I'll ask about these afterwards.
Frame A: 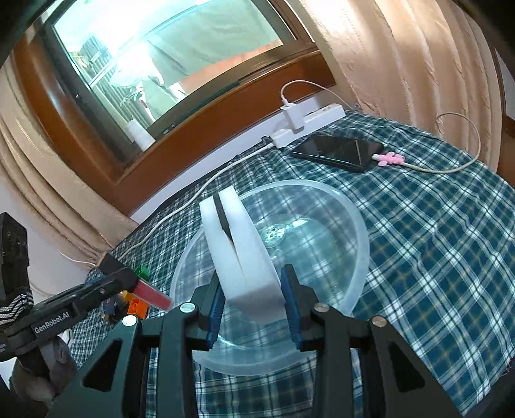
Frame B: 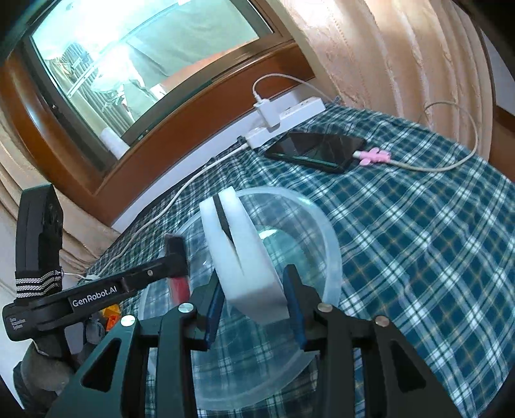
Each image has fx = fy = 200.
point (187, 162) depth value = 49.6 cm
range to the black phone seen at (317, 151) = 25.2 cm
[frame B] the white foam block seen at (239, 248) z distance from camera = 10.8 cm
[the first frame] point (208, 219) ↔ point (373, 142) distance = 27.3 cm
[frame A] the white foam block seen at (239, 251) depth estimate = 10.7 cm
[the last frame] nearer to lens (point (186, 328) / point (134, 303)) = point (186, 328)
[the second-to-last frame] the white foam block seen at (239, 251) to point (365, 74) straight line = 48.5 cm
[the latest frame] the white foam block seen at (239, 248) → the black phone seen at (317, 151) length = 20.4 cm
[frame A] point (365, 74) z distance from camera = 30.8 cm
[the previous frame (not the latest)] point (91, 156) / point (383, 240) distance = 73.1 cm
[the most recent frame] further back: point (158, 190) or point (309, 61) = point (158, 190)
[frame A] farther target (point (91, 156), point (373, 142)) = point (91, 156)
